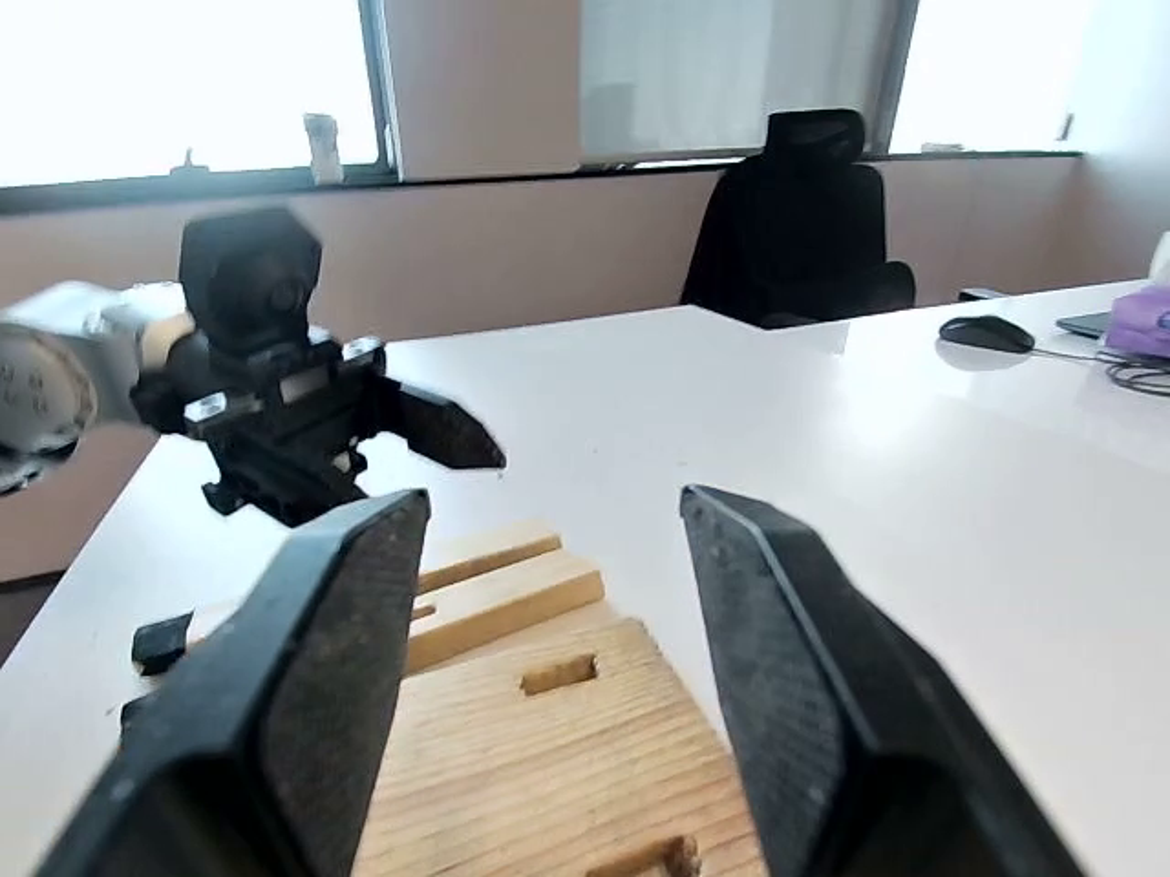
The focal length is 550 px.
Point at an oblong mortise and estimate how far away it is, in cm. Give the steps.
Location: (574, 671)
Edges: (519, 685), (595, 664)
Size in the image = sqrt((595 - 519)^2 + (685 - 664)^2) = 79 px
True size ≈ 3.5 cm
Depth = focal length * true size / size in the image = 550 * 3.5 / 79 = 24.4 cm
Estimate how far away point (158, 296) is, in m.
0.276
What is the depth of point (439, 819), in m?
0.195
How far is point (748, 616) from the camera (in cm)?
7.5
